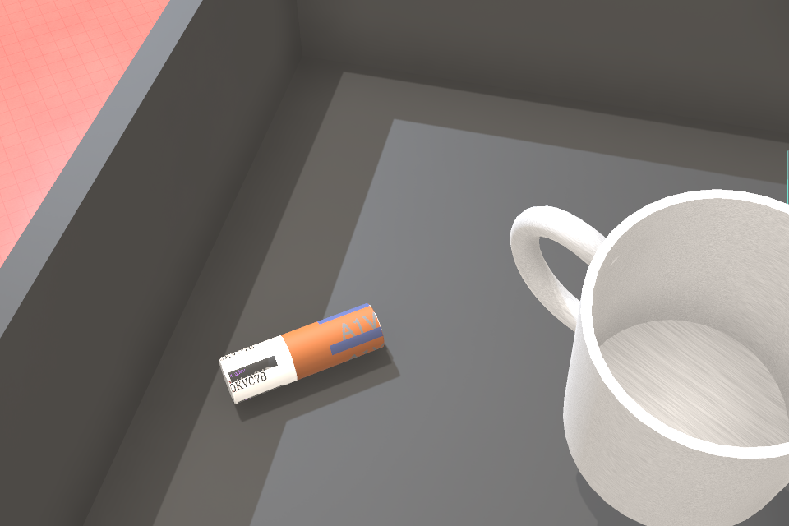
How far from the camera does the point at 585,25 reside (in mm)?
486

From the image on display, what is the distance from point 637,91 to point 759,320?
8.64 inches

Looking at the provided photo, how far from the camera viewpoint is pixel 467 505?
1.247ft

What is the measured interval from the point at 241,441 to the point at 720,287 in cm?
20.4

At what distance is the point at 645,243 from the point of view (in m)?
0.292

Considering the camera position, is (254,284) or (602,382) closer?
(602,382)

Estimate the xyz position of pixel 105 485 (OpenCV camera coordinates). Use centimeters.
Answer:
(-11.9, 9.1, 38.6)

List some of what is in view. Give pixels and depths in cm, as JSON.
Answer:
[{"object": "battery", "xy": [301, 352], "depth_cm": 40.2}]

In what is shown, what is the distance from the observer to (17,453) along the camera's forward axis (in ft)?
1.033

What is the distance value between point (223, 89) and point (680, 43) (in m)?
0.233

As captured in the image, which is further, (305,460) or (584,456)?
(305,460)

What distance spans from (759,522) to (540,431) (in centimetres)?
9.3

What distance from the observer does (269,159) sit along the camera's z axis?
0.499 metres

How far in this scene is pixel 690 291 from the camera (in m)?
0.330

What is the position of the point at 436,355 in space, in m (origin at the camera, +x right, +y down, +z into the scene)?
(0.019, 0.042, 0.424)

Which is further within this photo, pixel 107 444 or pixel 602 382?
pixel 107 444

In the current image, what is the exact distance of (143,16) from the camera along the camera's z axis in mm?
579

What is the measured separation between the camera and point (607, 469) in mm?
300
